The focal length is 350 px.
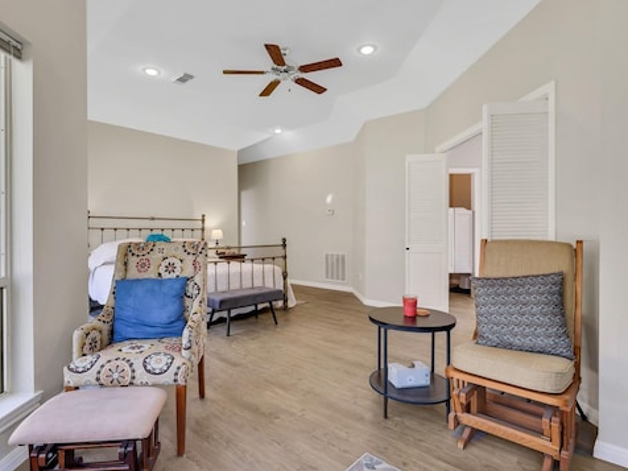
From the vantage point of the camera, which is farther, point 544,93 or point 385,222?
point 385,222

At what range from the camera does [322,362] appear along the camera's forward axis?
10.0ft

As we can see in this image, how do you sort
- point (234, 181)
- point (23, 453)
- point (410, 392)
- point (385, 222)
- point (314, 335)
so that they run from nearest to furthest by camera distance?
point (23, 453), point (410, 392), point (314, 335), point (385, 222), point (234, 181)

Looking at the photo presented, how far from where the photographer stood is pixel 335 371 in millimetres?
2863

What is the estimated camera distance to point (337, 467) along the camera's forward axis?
1.71 meters

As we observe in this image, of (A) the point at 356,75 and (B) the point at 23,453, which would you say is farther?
(A) the point at 356,75

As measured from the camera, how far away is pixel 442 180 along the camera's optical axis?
4.50 m

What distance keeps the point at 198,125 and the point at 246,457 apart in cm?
531

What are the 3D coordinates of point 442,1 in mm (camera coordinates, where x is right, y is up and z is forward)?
(1047, 1916, 2975)

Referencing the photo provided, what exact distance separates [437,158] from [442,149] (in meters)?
0.13

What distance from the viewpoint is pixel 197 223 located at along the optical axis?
6.33 m

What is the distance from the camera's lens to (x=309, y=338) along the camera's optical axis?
12.2 feet

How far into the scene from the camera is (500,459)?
181cm

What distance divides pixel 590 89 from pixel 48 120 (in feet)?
10.4

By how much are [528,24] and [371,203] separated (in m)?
2.96

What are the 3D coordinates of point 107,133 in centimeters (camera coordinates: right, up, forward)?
(-312, 153, 519)

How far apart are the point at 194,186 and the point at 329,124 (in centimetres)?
265

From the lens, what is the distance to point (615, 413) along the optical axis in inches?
70.5

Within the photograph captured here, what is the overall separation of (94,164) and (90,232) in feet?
3.32

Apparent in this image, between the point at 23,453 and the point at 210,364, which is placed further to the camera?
the point at 210,364

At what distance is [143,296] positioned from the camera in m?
2.14

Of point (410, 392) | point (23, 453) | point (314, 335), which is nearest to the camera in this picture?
point (23, 453)

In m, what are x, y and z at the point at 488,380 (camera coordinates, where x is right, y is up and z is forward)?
(0.87, -0.73, 1.82)
